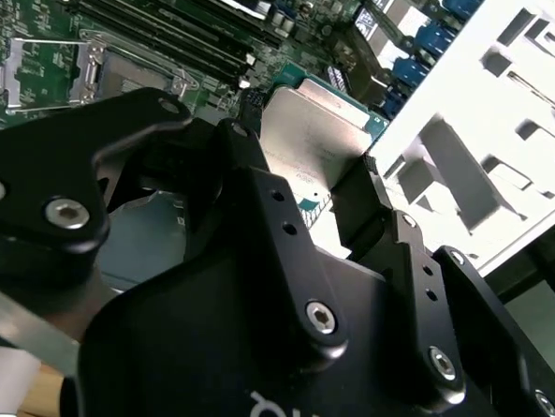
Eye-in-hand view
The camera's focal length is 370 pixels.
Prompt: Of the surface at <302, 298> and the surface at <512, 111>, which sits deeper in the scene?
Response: The surface at <512, 111> is the farther one.

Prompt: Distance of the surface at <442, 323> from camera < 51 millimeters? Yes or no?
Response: no

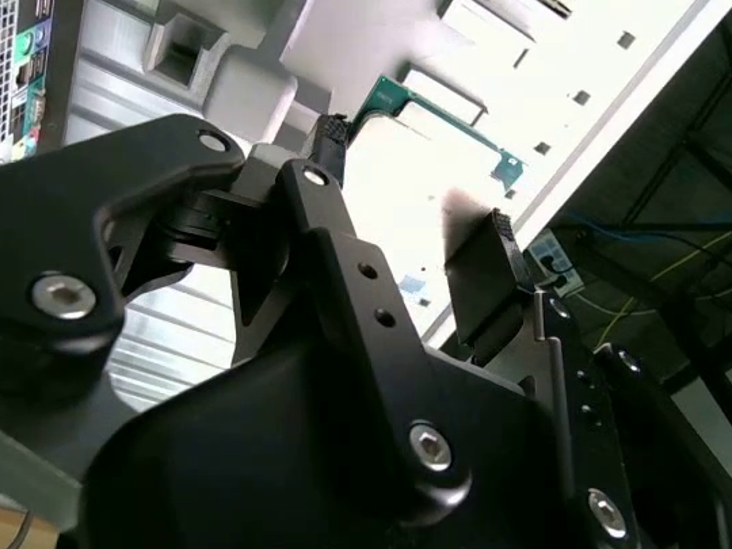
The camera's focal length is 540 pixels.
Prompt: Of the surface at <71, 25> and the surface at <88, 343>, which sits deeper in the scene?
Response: The surface at <71, 25> is the farther one.

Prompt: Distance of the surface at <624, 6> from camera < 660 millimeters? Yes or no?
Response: yes

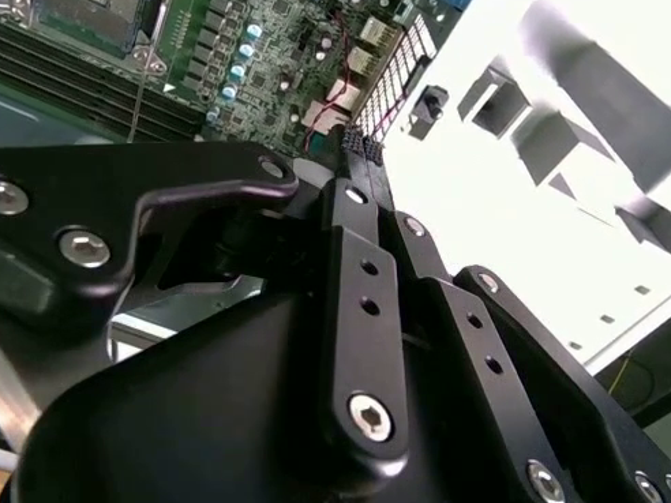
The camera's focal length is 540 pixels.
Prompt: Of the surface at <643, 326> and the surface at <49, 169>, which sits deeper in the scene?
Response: The surface at <643, 326> is the farther one.

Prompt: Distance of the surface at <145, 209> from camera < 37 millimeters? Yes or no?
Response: no

